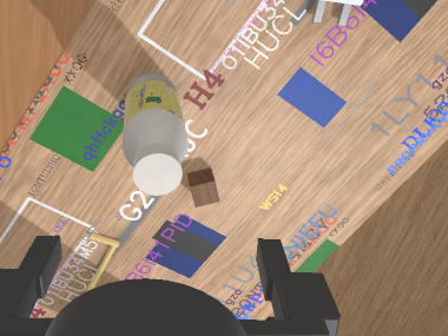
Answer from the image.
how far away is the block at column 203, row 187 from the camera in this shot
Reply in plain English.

It's about 39.4 centimetres away.

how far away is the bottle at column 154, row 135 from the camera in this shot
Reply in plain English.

It's about 27.1 centimetres away.

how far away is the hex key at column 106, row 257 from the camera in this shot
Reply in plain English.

It's about 43.9 centimetres away.

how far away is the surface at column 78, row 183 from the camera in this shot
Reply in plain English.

It's about 39.5 centimetres away.

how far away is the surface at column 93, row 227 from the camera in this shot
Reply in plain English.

It's about 42.4 centimetres away.

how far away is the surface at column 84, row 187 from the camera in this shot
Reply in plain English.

It's about 39.9 centimetres away.

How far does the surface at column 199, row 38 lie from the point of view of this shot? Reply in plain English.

Approximately 34.6 centimetres.

